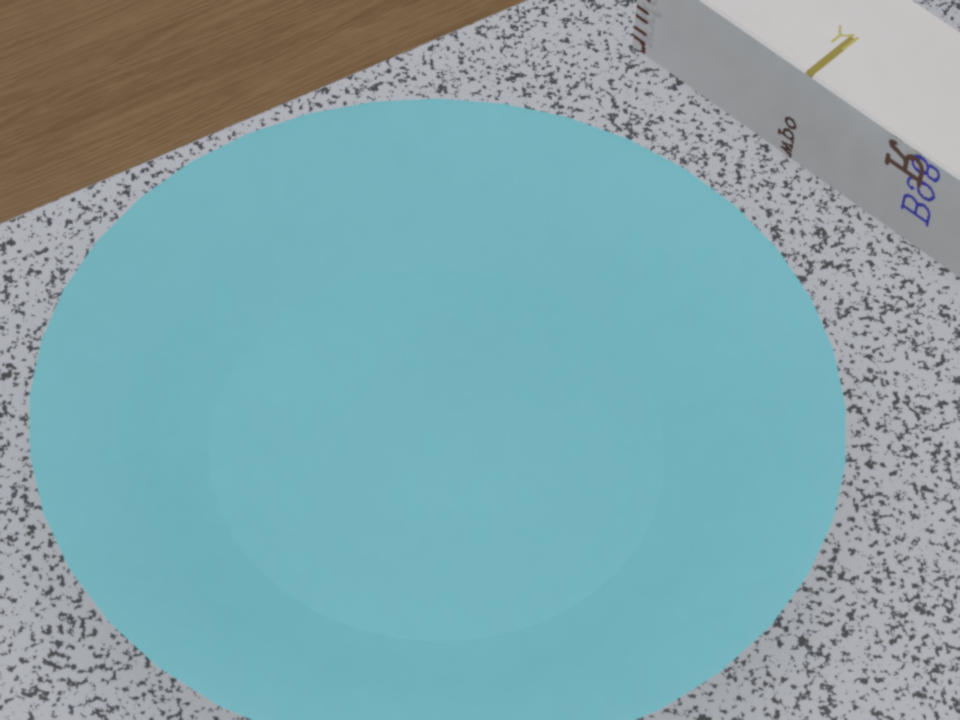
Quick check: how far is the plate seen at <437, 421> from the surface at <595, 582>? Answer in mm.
62 millimeters
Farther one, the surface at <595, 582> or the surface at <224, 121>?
the surface at <224, 121>
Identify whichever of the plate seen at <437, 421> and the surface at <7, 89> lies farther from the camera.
the surface at <7, 89>
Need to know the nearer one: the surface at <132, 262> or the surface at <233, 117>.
the surface at <132, 262>
